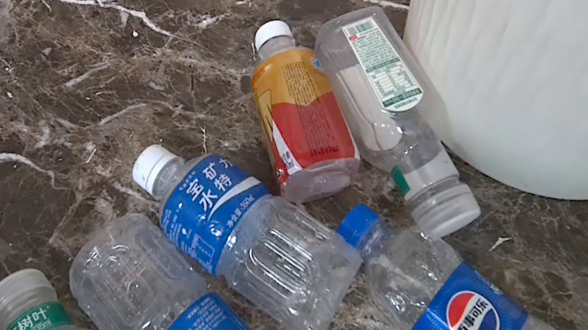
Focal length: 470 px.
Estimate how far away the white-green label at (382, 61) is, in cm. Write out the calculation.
Real size: about 7.3 cm
Opposite edges: (361, 20), (407, 109)
Apparent size = sqrt((407 - 361)^2 + (109 - 20)^2) = 100 px
Depth = focal length * real size / apparent size = 470 * 7.3 / 100 = 34.3 cm
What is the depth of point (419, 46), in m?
0.338
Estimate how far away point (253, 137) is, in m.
0.379
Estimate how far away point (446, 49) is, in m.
0.298
